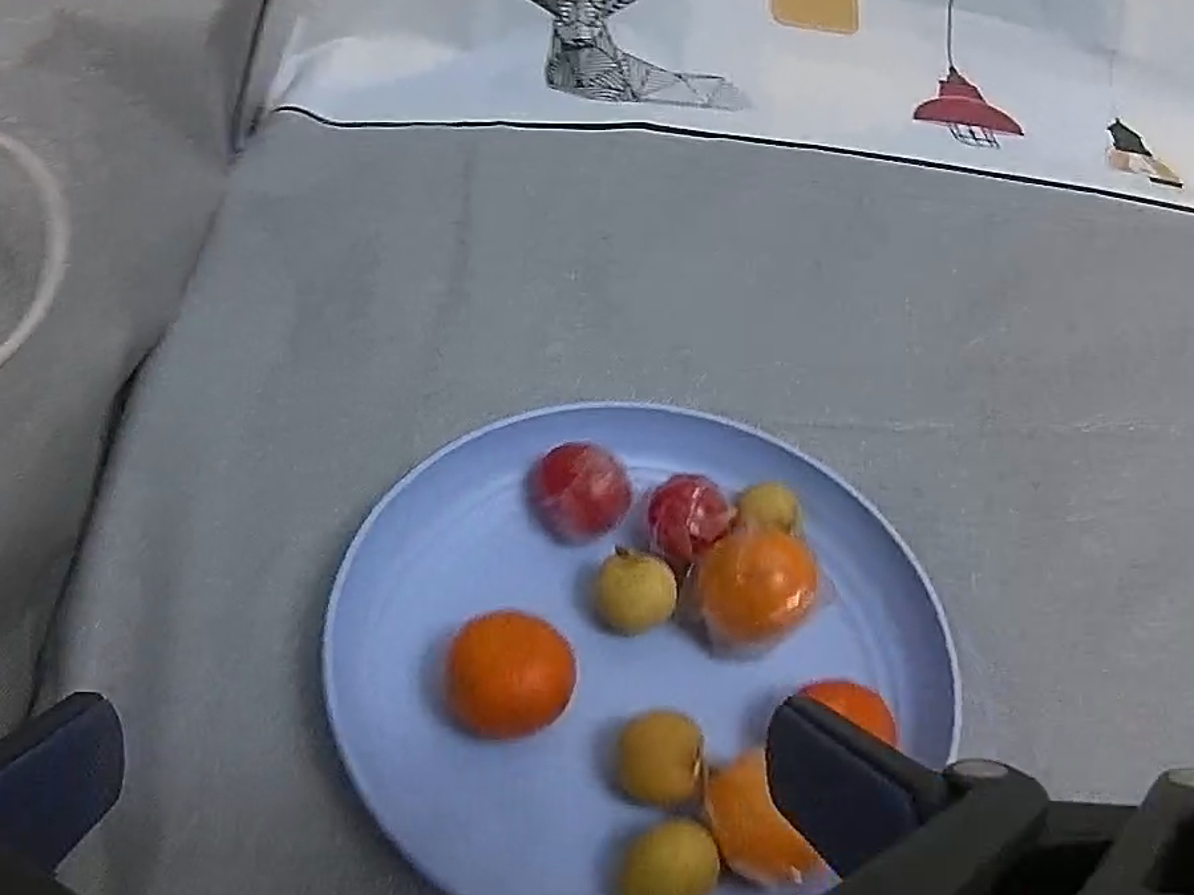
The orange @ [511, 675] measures 1.5 inches across.
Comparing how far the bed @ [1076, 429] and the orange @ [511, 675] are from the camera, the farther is the bed.
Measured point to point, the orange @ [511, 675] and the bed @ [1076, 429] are 11.6 inches apart.
